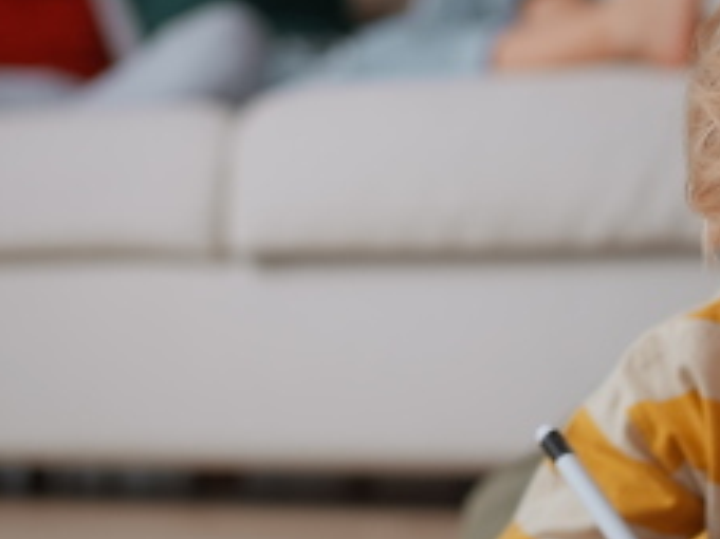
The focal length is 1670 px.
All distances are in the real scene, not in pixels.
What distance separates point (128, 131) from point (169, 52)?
0.86 ft

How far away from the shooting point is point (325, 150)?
1.61m

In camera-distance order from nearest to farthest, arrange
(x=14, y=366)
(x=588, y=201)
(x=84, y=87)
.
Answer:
1. (x=588, y=201)
2. (x=14, y=366)
3. (x=84, y=87)

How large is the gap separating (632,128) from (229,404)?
495 millimetres

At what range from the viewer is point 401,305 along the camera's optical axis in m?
1.60

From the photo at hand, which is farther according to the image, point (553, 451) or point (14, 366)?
point (14, 366)

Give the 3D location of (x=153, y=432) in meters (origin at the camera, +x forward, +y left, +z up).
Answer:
(1.71, 0.21, -0.16)

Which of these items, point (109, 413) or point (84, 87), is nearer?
point (109, 413)

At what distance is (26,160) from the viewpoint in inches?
69.4

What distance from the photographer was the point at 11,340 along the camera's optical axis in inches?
70.0

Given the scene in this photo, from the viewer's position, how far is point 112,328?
1.73 meters

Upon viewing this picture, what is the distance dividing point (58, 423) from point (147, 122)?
1.07ft

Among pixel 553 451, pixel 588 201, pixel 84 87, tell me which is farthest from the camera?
pixel 84 87

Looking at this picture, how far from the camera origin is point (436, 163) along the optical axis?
1.56 meters

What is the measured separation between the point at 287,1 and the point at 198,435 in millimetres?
746

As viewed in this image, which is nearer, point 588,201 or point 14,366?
point 588,201

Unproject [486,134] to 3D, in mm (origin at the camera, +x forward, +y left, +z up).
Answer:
(1539, -117, 125)

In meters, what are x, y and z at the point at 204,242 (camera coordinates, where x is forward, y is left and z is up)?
(1.68, 0.15, 0.03)

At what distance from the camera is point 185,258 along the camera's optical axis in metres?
1.71

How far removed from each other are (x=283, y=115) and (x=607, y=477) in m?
0.91

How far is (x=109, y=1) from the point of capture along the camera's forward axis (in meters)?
2.34

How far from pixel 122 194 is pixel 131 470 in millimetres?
709

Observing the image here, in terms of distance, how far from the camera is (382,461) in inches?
63.6
